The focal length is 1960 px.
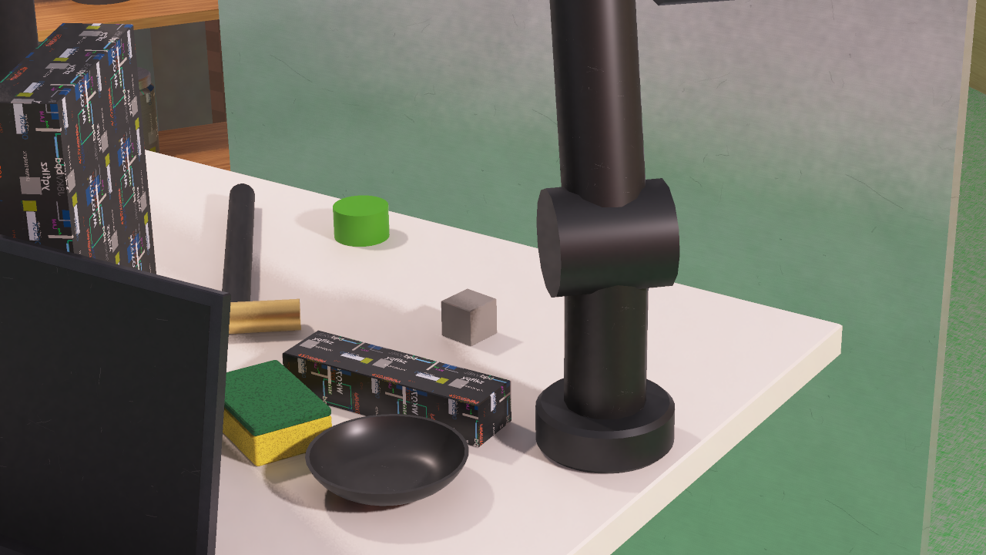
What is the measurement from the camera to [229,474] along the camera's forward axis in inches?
56.30

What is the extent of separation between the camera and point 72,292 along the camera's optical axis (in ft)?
4.103

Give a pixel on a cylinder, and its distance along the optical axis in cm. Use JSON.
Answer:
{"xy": [360, 220], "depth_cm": 180.3}

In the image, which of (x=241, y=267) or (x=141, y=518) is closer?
(x=141, y=518)

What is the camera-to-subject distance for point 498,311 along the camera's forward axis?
167.9 centimetres

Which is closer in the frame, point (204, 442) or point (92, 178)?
point (204, 442)

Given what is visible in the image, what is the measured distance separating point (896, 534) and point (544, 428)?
0.636 meters

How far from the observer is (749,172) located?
1.887 meters

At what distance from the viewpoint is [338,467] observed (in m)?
1.422

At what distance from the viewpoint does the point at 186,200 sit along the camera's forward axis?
75.87 inches

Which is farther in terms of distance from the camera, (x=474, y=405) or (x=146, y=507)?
(x=474, y=405)

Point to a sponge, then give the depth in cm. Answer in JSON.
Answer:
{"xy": [271, 412], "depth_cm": 144.9}

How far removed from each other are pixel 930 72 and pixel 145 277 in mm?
823

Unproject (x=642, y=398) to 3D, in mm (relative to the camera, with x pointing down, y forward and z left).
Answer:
(89, 1435, -109)

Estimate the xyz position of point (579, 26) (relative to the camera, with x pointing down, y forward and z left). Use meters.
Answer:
(-0.173, 1.349, -0.060)

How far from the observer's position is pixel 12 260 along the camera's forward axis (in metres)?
1.273

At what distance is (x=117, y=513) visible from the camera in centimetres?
126.1

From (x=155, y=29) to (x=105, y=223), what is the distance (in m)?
1.560

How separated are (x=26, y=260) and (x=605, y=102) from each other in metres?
0.405
